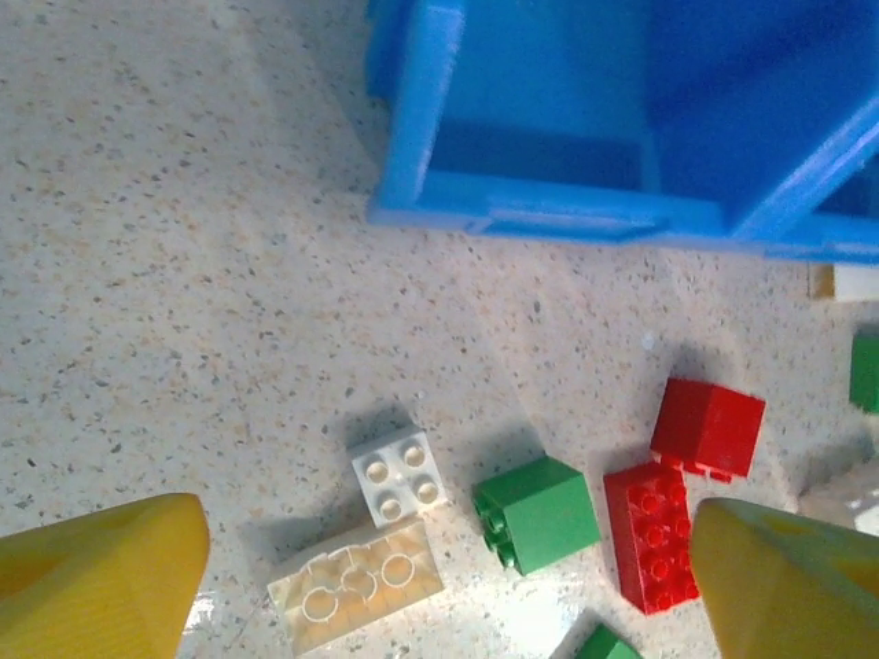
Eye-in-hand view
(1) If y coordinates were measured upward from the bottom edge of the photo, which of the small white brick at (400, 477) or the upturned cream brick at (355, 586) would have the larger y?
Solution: the small white brick
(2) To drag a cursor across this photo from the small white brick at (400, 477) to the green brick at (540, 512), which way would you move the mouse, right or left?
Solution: right
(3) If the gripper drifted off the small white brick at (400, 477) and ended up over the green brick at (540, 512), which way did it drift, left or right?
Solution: right
